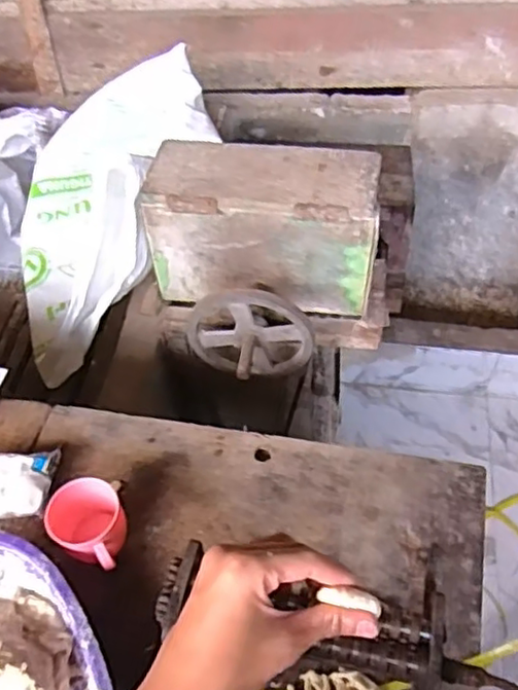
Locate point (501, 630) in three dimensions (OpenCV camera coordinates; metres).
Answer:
(0.531, 0.629, 1.455)

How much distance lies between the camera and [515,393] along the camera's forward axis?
178.3 centimetres

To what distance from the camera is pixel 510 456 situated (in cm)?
168.3

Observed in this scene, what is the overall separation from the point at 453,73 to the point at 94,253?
3.353 feet

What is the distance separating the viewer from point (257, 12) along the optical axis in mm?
1629

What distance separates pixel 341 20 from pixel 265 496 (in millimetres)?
1292

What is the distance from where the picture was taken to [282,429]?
4.190ft

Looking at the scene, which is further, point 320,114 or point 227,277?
point 320,114

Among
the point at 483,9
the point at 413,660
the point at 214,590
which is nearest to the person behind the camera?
the point at 214,590

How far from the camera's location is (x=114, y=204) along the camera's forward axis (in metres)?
1.182

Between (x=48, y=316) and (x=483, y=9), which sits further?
(x=483, y=9)

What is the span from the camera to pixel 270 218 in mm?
1011

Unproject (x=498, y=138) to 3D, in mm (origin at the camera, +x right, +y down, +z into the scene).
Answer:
(609, -525, 1732)

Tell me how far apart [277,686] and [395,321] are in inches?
48.44

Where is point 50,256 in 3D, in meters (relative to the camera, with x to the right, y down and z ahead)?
(-0.417, -0.177, 1.358)

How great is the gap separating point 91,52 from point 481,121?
3.237 ft

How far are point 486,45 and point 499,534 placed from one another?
1150 millimetres

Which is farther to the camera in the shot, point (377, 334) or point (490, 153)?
point (490, 153)

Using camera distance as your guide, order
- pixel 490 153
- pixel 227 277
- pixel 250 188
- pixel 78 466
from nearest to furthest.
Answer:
pixel 78 466 < pixel 250 188 < pixel 227 277 < pixel 490 153

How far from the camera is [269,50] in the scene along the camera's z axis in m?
1.681

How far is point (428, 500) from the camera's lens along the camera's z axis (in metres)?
0.734

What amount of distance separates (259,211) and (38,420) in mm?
433

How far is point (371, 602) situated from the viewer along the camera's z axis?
38.7 centimetres
